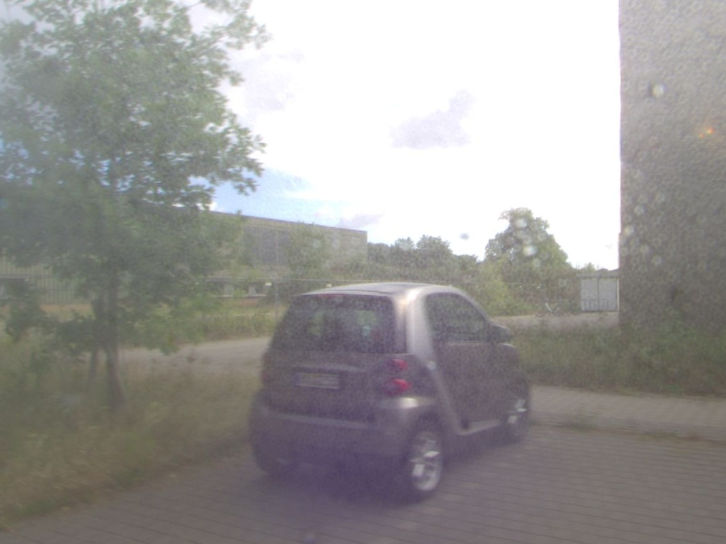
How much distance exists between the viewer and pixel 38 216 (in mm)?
7024

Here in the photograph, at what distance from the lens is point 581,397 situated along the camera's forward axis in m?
8.51

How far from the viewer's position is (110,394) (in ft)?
24.5

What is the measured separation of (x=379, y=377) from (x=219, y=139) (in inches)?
143

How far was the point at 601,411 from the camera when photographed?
7.48m

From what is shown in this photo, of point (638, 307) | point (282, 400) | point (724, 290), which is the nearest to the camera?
point (282, 400)

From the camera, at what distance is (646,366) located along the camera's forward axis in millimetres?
9014

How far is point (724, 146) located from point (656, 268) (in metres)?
3.05

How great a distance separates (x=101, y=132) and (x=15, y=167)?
126 centimetres

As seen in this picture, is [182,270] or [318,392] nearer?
[318,392]

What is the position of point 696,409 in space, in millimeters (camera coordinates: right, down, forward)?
(3940, 1557, 7587)

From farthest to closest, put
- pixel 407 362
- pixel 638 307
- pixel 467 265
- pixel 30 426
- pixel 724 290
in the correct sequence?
pixel 467 265
pixel 638 307
pixel 724 290
pixel 30 426
pixel 407 362

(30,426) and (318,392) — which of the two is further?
(30,426)

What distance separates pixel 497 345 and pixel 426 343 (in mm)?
1210

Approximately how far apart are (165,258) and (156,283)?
472 millimetres

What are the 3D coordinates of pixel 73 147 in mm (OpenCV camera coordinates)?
(-3009, -1247, 7286)

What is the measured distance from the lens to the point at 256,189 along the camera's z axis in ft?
27.3

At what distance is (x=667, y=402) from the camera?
7.97 m

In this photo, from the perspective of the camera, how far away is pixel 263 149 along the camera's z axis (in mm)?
7646

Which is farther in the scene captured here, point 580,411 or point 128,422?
point 580,411

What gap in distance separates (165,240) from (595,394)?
5729 millimetres

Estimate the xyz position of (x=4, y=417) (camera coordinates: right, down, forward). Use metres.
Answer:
(-3.34, 1.32, 6.45)

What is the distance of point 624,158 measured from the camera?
16.3 metres
